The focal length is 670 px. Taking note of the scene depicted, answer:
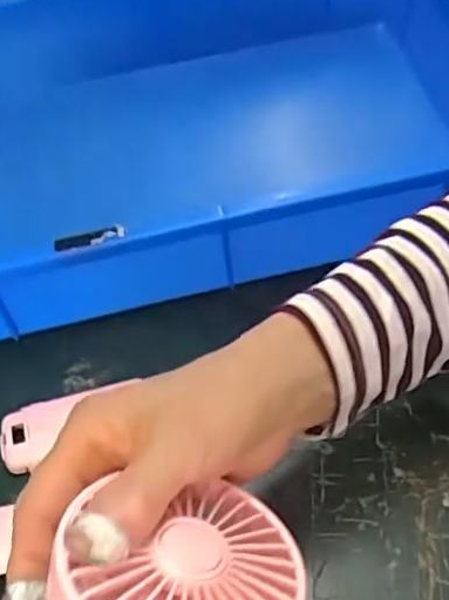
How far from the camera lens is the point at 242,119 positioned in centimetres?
69.0

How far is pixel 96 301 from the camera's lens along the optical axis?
18.11 inches

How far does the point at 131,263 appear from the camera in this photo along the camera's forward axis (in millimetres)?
431

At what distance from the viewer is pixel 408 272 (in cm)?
30.9

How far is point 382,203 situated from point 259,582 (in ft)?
0.936

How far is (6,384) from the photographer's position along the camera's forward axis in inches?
17.82

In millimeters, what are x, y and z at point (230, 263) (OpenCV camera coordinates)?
(5, -21, 458)

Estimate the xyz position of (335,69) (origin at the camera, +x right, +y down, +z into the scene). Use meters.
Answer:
(0.104, -0.203, 0.668)

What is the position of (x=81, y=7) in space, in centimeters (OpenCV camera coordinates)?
(-11.5, -23.1, 62.2)

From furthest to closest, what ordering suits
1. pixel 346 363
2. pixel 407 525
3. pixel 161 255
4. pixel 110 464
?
pixel 161 255 → pixel 407 525 → pixel 346 363 → pixel 110 464

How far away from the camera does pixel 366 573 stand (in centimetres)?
34.1

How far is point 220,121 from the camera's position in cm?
69.2

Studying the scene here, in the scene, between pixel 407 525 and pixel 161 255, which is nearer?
pixel 407 525

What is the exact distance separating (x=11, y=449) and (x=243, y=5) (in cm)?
45.8

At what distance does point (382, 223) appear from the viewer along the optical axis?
1.517 feet

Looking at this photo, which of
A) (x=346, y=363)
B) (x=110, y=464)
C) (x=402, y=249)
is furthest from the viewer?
(x=402, y=249)

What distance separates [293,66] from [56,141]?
23.0 centimetres

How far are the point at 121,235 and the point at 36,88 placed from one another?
0.968 feet

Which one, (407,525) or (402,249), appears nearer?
(402,249)

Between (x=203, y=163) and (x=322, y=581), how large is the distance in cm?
47.2

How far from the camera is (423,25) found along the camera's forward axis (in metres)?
0.629

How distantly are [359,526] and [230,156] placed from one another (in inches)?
17.34

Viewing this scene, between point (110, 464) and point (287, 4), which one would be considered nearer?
point (110, 464)
